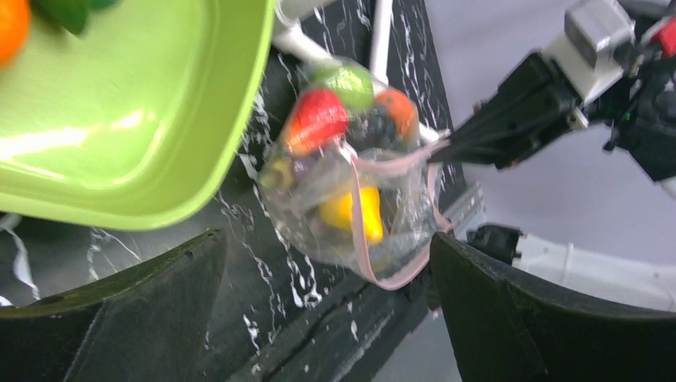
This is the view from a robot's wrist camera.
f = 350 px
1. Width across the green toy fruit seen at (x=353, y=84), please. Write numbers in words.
Six centimetres.
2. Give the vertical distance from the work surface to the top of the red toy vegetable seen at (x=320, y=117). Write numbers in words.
Eight centimetres.
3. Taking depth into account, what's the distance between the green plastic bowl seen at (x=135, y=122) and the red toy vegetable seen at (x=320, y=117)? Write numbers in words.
Sixteen centimetres.
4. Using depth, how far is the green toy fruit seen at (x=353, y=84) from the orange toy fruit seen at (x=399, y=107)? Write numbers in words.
Six centimetres.
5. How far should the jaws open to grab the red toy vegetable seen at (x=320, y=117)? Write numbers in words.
Five centimetres.
